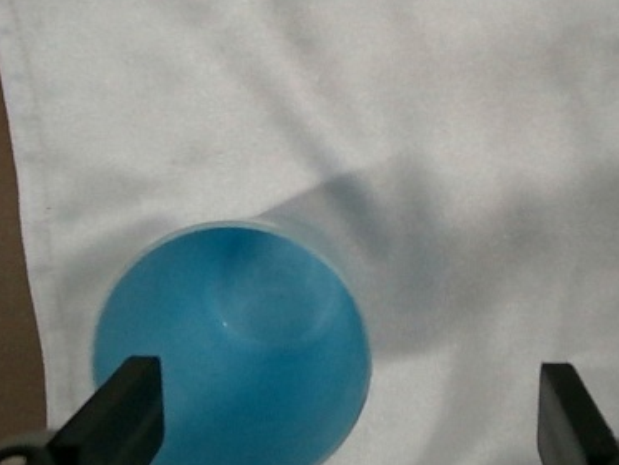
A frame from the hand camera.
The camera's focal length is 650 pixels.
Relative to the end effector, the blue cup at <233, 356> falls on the left.
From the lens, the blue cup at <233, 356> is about 246 mm away.
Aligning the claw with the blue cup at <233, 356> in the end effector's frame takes 51 mm left and 25 mm down.
